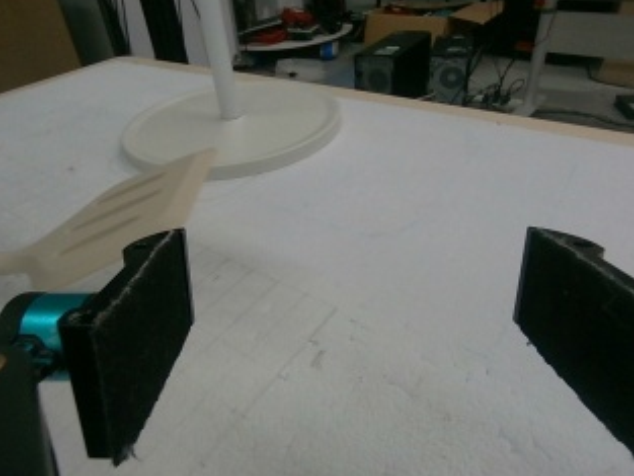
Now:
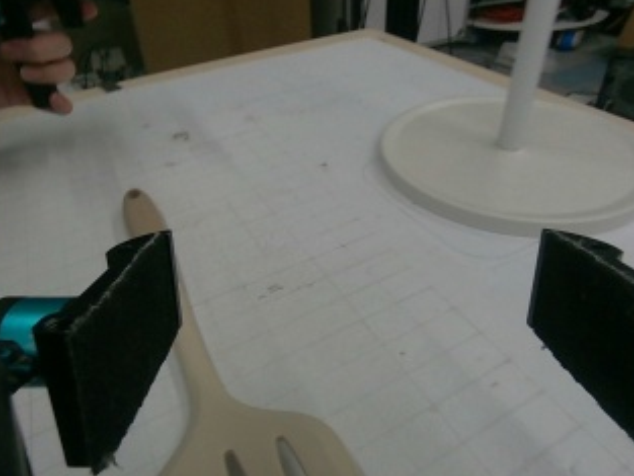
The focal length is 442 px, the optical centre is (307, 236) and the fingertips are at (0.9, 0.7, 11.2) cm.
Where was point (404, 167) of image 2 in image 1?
[143, 151]
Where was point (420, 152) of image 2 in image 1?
[157, 137]
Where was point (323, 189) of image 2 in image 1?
[69, 187]
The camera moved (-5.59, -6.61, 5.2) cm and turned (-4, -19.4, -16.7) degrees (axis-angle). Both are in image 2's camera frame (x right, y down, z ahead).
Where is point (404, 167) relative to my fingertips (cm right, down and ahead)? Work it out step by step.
Match in image 1: (143, 151)
Lens distortion: small
Without the rotation = (143, 151) rotated by (4, 19.4, 16.7) degrees = (330, 103)
Shift in x = 330 - 404 = -74 px
Pixels from centre = 330 - 307 = 23 px
Depth = (focal length × move right - pixels from centre × move ahead) / shift = (442 × (-5.59) - 23 × 5.2) / (-74) = (-2470.78 - 119.6) / (-74) = -2590.38 / (-74) = 35.0 cm
Right of the camera = (x - centre x) × depth / focal length = (404 - 307) × 35.0 / 442 = 7.7 cm
Down from the camera = (y - centre y) × depth / focal length = (167 - 236) × 35.0 / 442 = -5.5 cm
Offset = (right, down, depth) - fingertips = (7.7, -5.5, 35.0) - (0.9, 0.7, 11.2) = (6.8, -6.2, 23.8) cm
If I closed now, would that point be between the fingertips? no
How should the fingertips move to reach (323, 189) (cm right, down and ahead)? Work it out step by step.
Match in image 1: (69, 187)
Lens distortion: small
Without the rotation = (69, 187) rotated by (4, 19.4, 16.7) degrees = (259, 122)
Shift in y = 122 - 189 = -67 px
Pixels from centre = 122 - 236 = -114 px
Depth = (focal length × move down - pixels from centre × move ahead) / shift = (442 × (-6.61) - (-114) × 5.2) / (-67) = (-2921.62 - (-592.8)) / (-67) = -2328.82 / (-67) = 34.8 cm
Right of the camera = (x - centre x) × depth / focal length = (323 - 307) × 34.8 / 442 = 1.3 cm
Down from the camera = (y - centre y) × depth / focal length = (189 - 236) × 34.8 / 442 = -3.7 cm
Offset = (right, down, depth) - fingertips = (1.3, -3.7, 34.8) - (0.9, 0.7, 11.2) = (0.4, -4.4, 23.6) cm
If I closed now, would that point be between the fingertips? no
